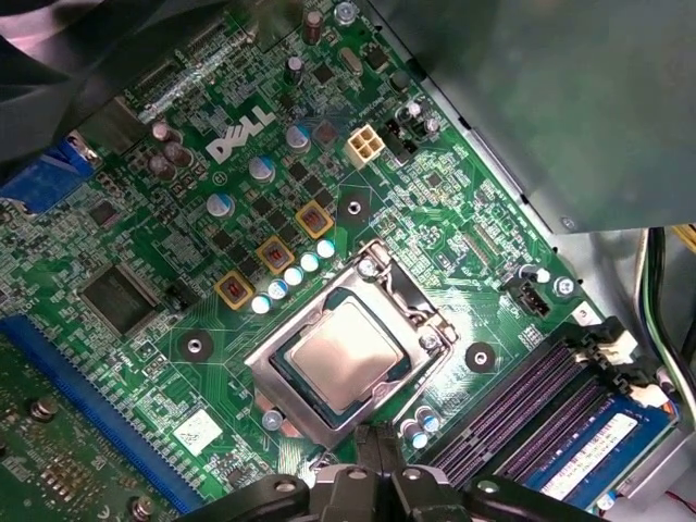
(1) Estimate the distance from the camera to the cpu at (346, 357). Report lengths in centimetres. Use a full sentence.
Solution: Relative to the camera, the cpu at (346, 357) sits at a depth of 15.4 centimeters.
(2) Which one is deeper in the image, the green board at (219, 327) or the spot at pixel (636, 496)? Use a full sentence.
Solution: For the spot at pixel (636, 496) versus the green board at (219, 327), the deeper object is the spot at pixel (636, 496).
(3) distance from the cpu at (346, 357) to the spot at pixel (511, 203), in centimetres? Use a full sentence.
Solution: The straight-line distance between the cpu at (346, 357) and the spot at pixel (511, 203) is 8.7 centimeters.
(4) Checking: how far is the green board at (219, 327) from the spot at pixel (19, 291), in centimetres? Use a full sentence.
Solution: The straight-line distance between the green board at (219, 327) and the spot at pixel (19, 291) is 6.7 centimeters.
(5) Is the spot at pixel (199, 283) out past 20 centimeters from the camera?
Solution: no
